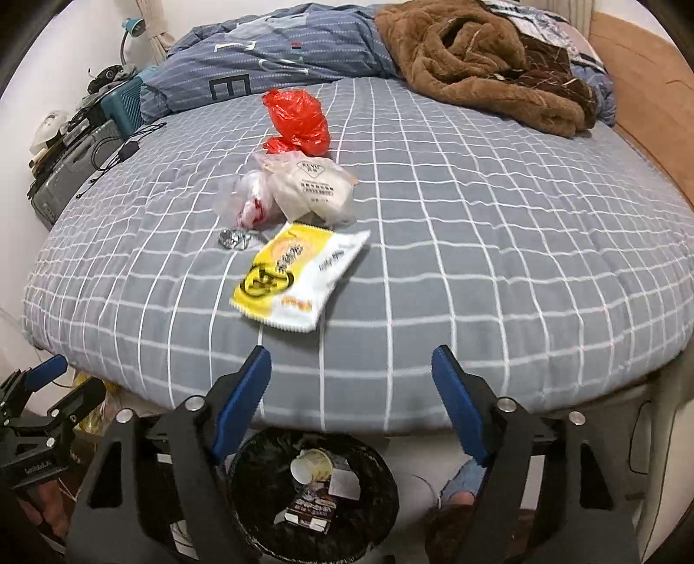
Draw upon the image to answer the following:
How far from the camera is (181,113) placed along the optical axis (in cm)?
69.0

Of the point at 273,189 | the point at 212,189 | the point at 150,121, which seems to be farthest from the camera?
the point at 150,121

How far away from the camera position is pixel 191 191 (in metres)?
0.329

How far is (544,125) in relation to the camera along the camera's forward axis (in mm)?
412

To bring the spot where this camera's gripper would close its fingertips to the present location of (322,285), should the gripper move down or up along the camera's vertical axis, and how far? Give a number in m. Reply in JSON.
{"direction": "up", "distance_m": 0.035}

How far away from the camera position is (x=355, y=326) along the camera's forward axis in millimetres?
195

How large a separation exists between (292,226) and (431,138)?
0.283 metres

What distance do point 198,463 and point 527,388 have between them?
0.232m

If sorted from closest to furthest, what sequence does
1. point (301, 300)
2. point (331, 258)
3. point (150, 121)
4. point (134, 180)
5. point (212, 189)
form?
point (301, 300) < point (331, 258) < point (212, 189) < point (134, 180) < point (150, 121)

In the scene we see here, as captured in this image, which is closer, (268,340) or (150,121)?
(268,340)

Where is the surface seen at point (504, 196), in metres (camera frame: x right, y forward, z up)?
(0.189, 0.286, 0.108)

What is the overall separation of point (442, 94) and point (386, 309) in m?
0.599

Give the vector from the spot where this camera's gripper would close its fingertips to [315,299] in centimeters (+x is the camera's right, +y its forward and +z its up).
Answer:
(-2.6, 4.9, 2.6)

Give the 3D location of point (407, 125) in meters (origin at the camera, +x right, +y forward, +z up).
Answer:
(0.096, 0.410, 0.279)

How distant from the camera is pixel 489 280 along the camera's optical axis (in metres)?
0.213

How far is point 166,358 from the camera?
197 millimetres

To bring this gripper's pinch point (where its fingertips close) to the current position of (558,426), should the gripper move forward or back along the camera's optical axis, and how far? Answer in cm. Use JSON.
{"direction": "back", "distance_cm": 6.9}

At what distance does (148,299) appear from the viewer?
221 mm

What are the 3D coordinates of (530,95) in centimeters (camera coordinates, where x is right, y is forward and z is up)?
(38.6, 37.8, 41.0)

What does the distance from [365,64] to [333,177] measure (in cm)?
69.2

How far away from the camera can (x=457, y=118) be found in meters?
0.441

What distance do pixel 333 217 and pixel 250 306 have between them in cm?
11.5

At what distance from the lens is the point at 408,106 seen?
492mm

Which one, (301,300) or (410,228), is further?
(410,228)

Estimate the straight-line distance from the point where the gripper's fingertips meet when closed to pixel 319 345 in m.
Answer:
0.069

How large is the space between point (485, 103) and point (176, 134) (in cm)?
80.7

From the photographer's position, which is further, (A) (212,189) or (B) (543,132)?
(B) (543,132)
